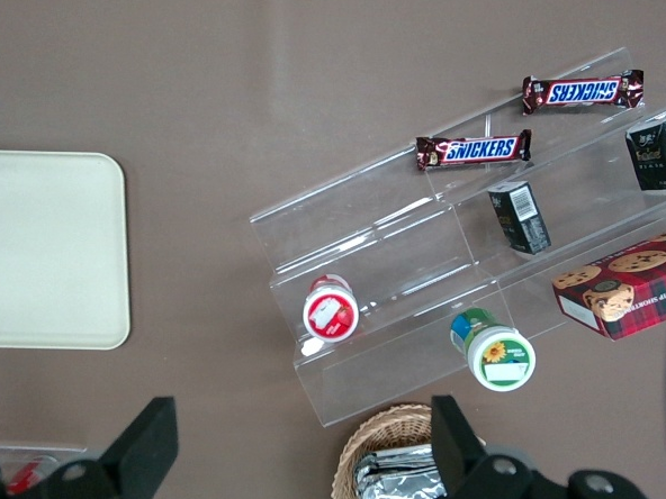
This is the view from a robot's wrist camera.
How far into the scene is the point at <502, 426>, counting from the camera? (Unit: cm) 62
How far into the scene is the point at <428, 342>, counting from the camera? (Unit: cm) 52
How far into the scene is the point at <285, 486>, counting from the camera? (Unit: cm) 63
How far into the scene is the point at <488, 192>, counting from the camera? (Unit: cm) 50
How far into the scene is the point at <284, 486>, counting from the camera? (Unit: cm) 63
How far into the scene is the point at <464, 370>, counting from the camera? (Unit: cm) 59
